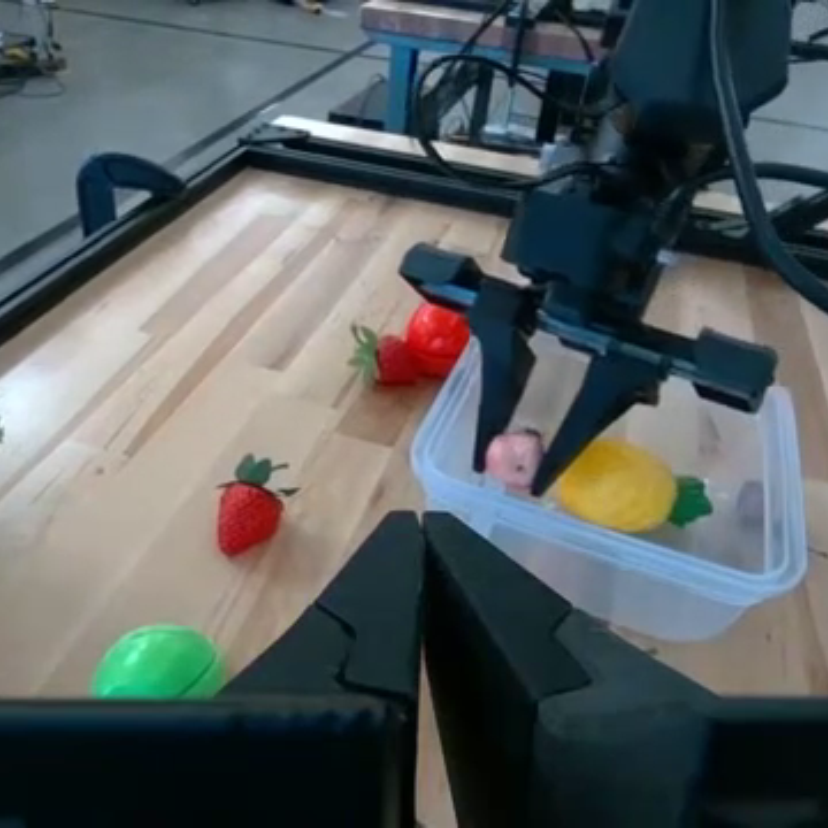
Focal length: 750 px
### If a robot misplaced the yellow lemon seen at (x=617, y=486) onto the strawberry seen at (x=251, y=507)'s location, which direction in the image fixes it, left or right? Return JSON.
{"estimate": "right"}

### To crop this photo so the yellow lemon seen at (x=617, y=486) stays in but the strawberry seen at (x=251, y=507) is cut off, which side should I trim from, left or right? Return JSON.
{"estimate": "left"}

